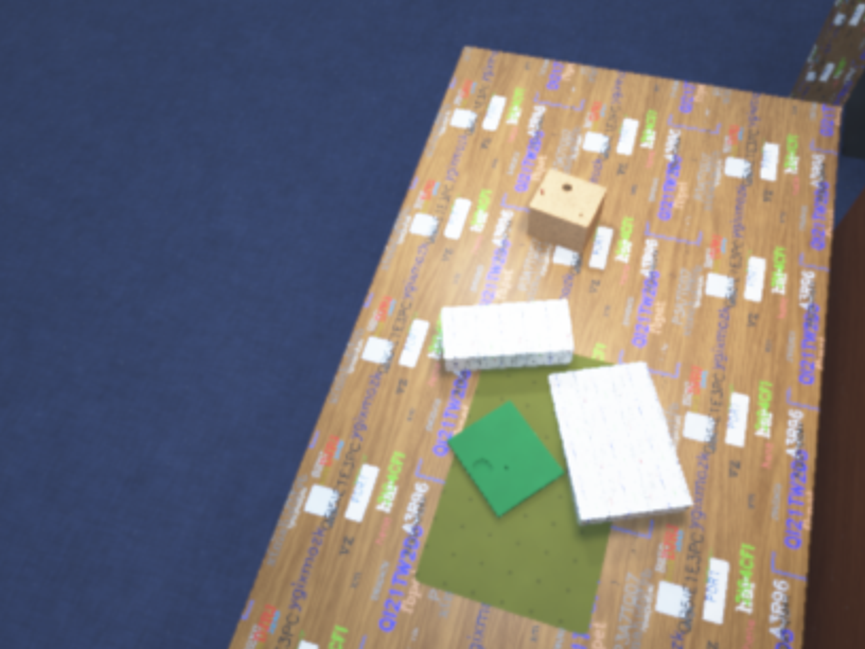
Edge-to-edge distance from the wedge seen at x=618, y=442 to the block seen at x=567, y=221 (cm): 19.0
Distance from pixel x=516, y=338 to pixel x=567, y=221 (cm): 19.5
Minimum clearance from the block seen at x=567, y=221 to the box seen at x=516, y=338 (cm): 11.0
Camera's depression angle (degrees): 61
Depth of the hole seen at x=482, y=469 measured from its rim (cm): 0.4
